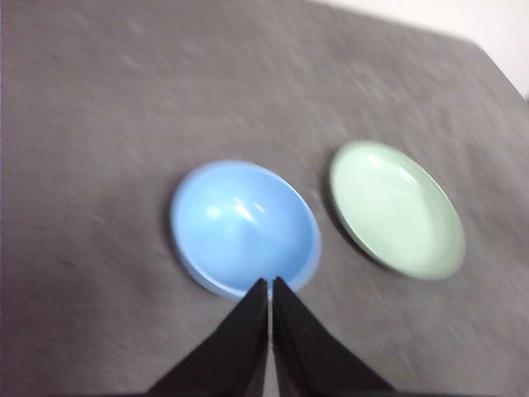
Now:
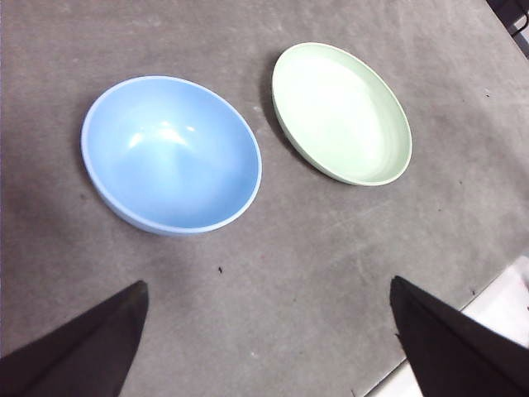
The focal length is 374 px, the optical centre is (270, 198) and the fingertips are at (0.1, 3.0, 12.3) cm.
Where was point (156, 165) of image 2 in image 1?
[228, 237]
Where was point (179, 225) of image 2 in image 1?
[239, 288]
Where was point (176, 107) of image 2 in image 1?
[250, 189]
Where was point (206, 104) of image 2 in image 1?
[276, 189]
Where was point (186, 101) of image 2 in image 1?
[259, 186]
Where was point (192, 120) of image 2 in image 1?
[262, 201]
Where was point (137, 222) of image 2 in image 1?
[206, 281]
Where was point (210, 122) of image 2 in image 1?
[277, 204]
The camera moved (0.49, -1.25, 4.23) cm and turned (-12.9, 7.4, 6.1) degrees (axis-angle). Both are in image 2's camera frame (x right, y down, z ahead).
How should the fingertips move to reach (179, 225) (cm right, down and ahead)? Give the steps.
Same point in image 1: (239, 288)
Lens distortion: small
Without the rotation = (239, 288) rotated by (12.9, -7.4, -6.1) degrees = (196, 208)
Shift in x = 196 - 179 = 17 px
Pixels from centre = 196 - 270 = -74 px
Depth = (focal length · move right - pixels from centre · move ahead) / shift = (374 · 0.49 - (-74) · 4.23) / 17 = (183.26 - (-313.02)) / 17 = 496.28 / 17 = 29.2 cm
Right of the camera = (x - centre x) · depth / focal length = (179 - 270) · 29.2 / 374 = -7.1 cm
Down from the camera = (y - centre y) · depth / focal length = (225 - 198) · 29.2 / 374 = 2.1 cm
From the fingertips = (right, down, depth) - fingertips = (-7.1, 2.1, 29.2) - (0.1, 3.0, 12.3) = (-7.2, -0.9, 16.9) cm
Would the fingertips close on that exact spot? no
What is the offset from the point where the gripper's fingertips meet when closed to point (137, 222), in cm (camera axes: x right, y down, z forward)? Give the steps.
Same point in image 1: (206, 281)
Lens distortion: small
Without the rotation = (206, 281) rotated by (12.9, -7.4, -6.1) degrees = (162, 206)
Shift in x = 162 - 137 = 25 px
Pixels from centre = 162 - 270 = -108 px
Depth = (focal length · move right - pixels from centre · move ahead) / shift = (374 · 0.49 - (-108) · 4.23) / 25 = (183.26 - (-456.84)) / 25 = 640.1 / 25 = 25.6 cm
Right of the camera = (x - centre x) · depth / focal length = (137 - 270) · 25.6 / 374 = -9.1 cm
Down from the camera = (y - centre y) · depth / focal length = (222 - 198) · 25.6 / 374 = 1.6 cm
From the fingertips = (right, down, depth) - fingertips = (-9.1, 1.6, 25.6) - (0.1, 3.0, 12.3) = (-9.2, -1.4, 13.3) cm
Would the fingertips close on that exact spot? no
